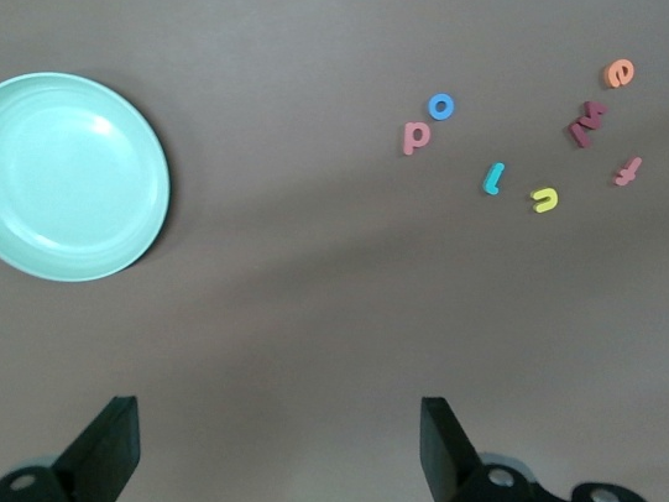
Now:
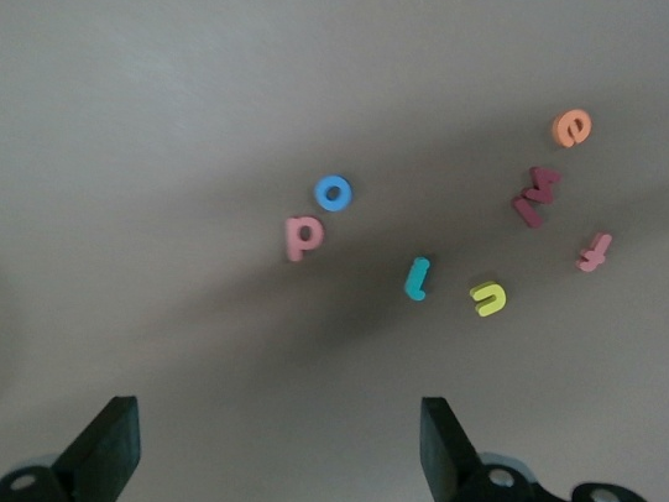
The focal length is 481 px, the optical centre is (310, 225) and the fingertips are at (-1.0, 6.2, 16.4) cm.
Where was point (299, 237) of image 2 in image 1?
[413, 137]
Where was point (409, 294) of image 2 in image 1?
[486, 189]
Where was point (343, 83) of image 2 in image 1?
[456, 25]
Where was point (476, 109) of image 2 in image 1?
[550, 53]
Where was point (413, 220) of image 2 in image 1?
[496, 133]
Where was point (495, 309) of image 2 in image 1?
[548, 208]
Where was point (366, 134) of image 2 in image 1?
[469, 64]
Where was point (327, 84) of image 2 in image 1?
[445, 25]
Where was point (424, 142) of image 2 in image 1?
[510, 74]
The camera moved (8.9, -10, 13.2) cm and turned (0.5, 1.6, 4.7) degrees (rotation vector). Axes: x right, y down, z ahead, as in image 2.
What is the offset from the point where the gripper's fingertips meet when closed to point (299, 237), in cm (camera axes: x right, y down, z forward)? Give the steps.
Same point in image 1: (413, 137)
Lens distortion: small
Without the rotation = (413, 137) rotated by (-0.5, -1.6, -4.7) degrees = (392, 134)
Parallax in y = 134 - 237 = -103 px
Pixels from centre = 134 - 225 = -91 px
Depth = (focal length * move down - pixels from centre * move ahead) / parallax = (481 * (-10) - (-91) * 13.2) / (-103) = (-4810 - (-1201.2)) / (-103) = -3608.8 / (-103) = 35.0 cm
Right of the camera = (x - centre x) * depth / focal length = (299 - 310) * 35.0 / 481 = -0.8 cm
Down from the camera = (y - centre y) * depth / focal length = (237 - 225) * 35.0 / 481 = 0.9 cm
From the fingertips = (right, down, depth) - fingertips = (-0.8, 0.9, 35.0) - (-1.0, 6.2, 16.4) = (0.2, -5.3, 18.6) cm
Would the fingertips close on that exact spot? no
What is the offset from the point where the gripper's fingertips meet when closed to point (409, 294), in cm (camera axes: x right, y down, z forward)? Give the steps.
Same point in image 1: (486, 189)
Lens distortion: small
Without the rotation = (486, 189) rotated by (-0.5, -1.6, -4.7) degrees = (467, 180)
Parallax in y = 180 - 294 = -114 px
Pixels from centre = 180 - 225 = -45 px
Depth = (focal length * move down - pixels from centre * move ahead) / parallax = (481 * (-10) - (-45) * 13.2) / (-114) = (-4810 - (-594)) / (-114) = -4216 / (-114) = 37.0 cm
Right of the camera = (x - centre x) * depth / focal length = (409 - 310) * 37.0 / 481 = 7.6 cm
Down from the camera = (y - centre y) * depth / focal length = (294 - 225) * 37.0 / 481 = 5.3 cm
From the fingertips = (right, down, depth) - fingertips = (7.6, 5.3, 37.0) - (-1.0, 6.2, 16.4) = (8.6, -0.9, 20.6) cm
Would the fingertips close on that exact spot? no
